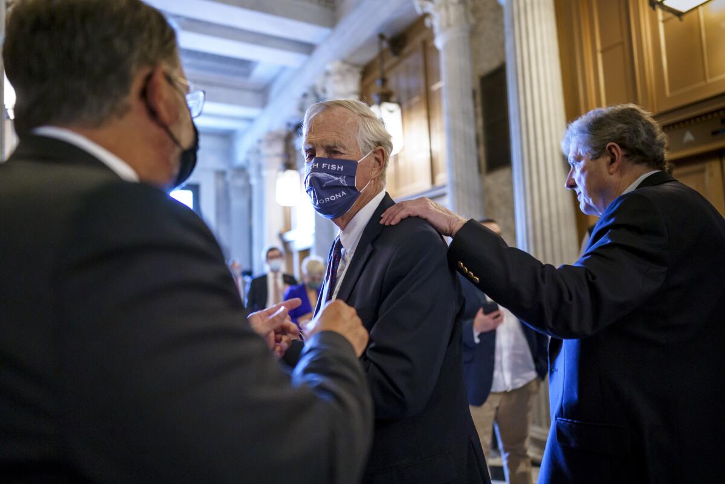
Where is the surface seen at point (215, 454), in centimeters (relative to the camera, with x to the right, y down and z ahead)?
(-17, 25, 62)

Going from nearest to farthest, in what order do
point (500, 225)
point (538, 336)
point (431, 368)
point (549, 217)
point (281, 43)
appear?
point (431, 368) → point (538, 336) → point (549, 217) → point (500, 225) → point (281, 43)

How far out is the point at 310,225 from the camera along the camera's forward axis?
11773mm

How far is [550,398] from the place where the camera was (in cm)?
183

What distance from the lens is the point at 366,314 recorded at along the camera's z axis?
1496 millimetres

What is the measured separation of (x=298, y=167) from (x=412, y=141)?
4768 millimetres

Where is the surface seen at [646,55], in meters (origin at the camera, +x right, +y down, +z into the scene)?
(2.41, -1.58, 4.59)

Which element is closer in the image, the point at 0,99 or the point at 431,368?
the point at 431,368

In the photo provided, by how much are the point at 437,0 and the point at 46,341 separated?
22.7ft

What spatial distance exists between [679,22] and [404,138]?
4752mm

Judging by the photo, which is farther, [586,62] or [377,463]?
[586,62]

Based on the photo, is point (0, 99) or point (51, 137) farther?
point (0, 99)

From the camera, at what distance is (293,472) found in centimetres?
66

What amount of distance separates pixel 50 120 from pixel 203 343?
41 cm

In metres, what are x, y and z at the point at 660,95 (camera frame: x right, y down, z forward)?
(2.49, -1.22, 4.50)

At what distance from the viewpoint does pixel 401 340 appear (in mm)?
1344

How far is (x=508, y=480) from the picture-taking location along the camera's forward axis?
3896mm

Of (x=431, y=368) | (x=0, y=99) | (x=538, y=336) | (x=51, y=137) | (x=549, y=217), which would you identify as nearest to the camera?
(x=51, y=137)

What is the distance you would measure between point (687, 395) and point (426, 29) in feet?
24.5

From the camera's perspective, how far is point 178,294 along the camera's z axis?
2.09ft

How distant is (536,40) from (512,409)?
333 centimetres

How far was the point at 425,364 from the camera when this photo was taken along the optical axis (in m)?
1.36

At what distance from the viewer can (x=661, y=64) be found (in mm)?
4500
